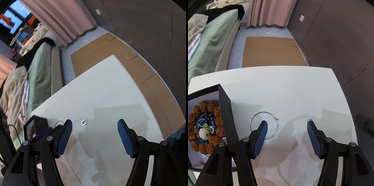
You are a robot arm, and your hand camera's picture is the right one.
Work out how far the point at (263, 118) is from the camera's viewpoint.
I'd estimate 14.9 cm.
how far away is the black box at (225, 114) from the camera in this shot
I'd say 9.7 cm.
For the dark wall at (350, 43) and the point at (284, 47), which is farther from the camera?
I think the point at (284, 47).
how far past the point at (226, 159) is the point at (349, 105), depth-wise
About 43.0 cm further away.
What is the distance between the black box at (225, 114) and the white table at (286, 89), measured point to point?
About 12.8 cm, straight-line.
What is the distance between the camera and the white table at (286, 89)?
18.6 cm, roughly.
